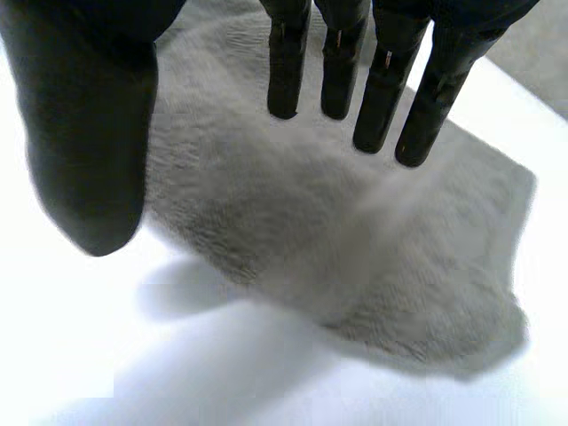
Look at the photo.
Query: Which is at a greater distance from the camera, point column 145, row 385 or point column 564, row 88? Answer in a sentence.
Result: From the camera's viewpoint, the farther of point column 145, row 385 and point column 564, row 88 is point column 564, row 88.
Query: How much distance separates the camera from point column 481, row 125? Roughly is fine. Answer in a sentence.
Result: In camera coordinates, point column 481, row 125 has a depth of 18 inches.
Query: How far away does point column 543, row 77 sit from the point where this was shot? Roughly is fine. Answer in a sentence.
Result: The camera depth at point column 543, row 77 is 22 inches.
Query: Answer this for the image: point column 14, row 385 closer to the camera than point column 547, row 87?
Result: yes
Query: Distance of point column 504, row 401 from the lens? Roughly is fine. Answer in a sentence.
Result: From the viewpoint of this photo, point column 504, row 401 is 10 inches away.
